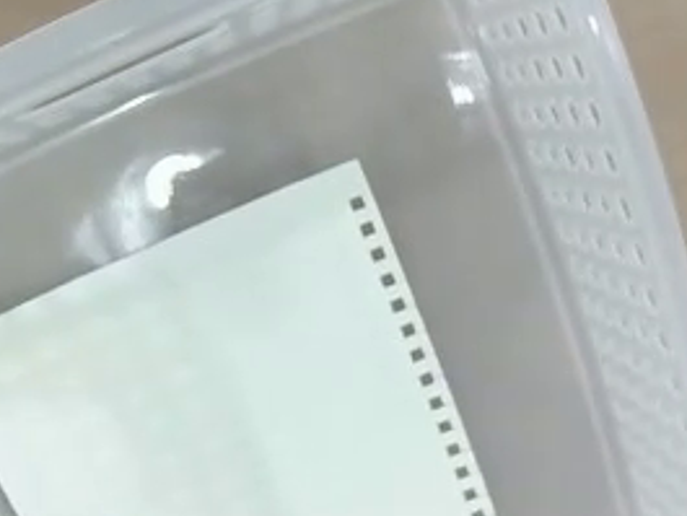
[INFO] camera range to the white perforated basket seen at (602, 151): 0.225 m
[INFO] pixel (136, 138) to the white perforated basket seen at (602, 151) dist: 0.129 m
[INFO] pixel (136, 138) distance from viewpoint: 0.265 m
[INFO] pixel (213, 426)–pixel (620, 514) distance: 0.142 m
